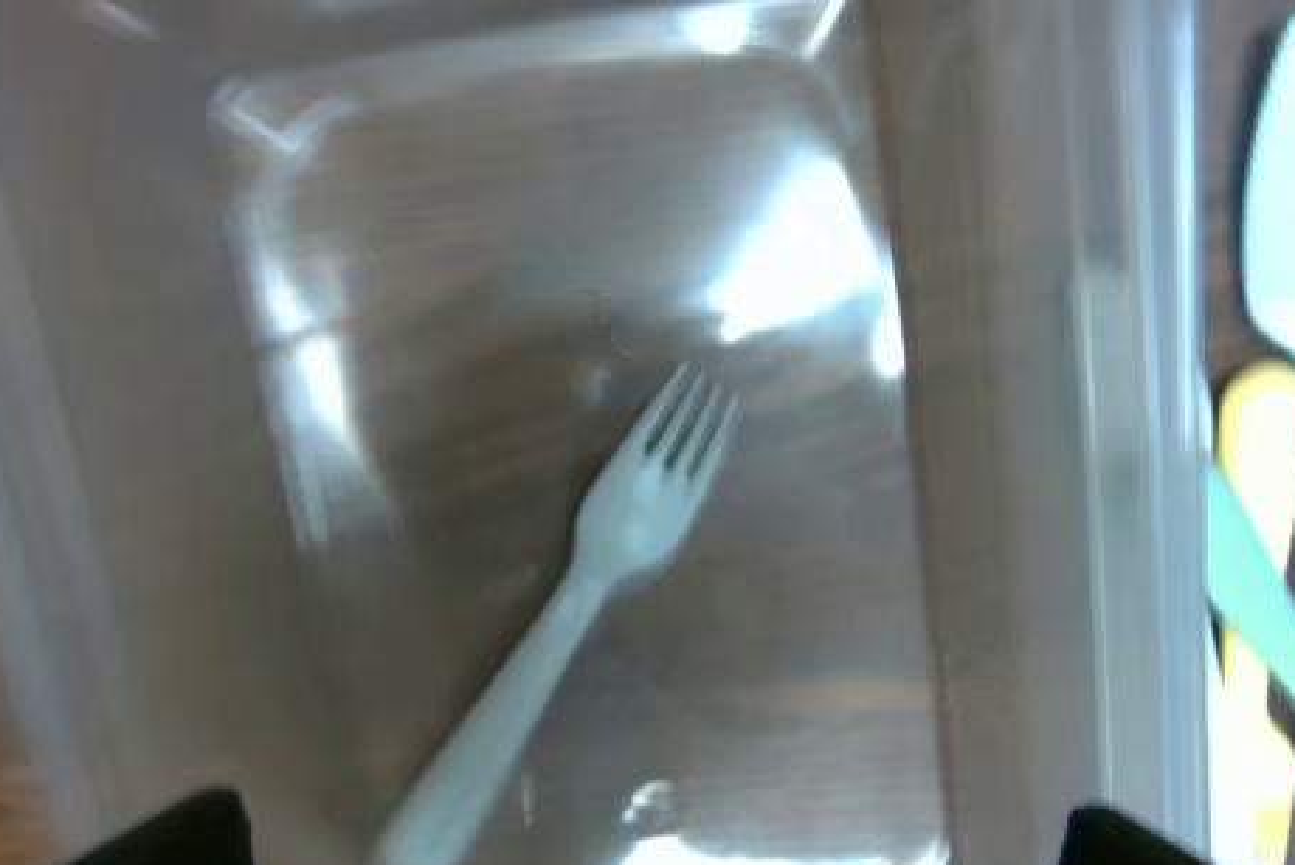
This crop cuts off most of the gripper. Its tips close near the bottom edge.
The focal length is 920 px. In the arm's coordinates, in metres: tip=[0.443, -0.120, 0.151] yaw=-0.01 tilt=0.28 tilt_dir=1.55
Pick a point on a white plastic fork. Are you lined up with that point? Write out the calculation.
White plastic fork: at (640, 508)
Where the gripper would land: (653, 536)
Error right in the image: about -0.003 m
Error up in the image: about 0.007 m
Image right, in the arm's axes = (cos(yaw), sin(yaw)) = (cos(-0.01), sin(-0.01)) = (1.000, -0.010)
Image up, in the arm's axes = (-sin(yaw), cos(yaw)) = (0.010, 1.000)
Move = error right * image right + error up * image up = -0.003 * (1.000, -0.010) + 0.007 * (0.010, 1.000) = (-0.003, 0.007) m
Goal = tip + move = (0.443, -0.120) + (-0.003, 0.007) = (0.440, -0.113) m
Length of the move = sqrt((-0.003)^2 + 0.007^2) = 0.008 m
Lined up (within 0.02 m)? 0.008 < 0.02, so yes
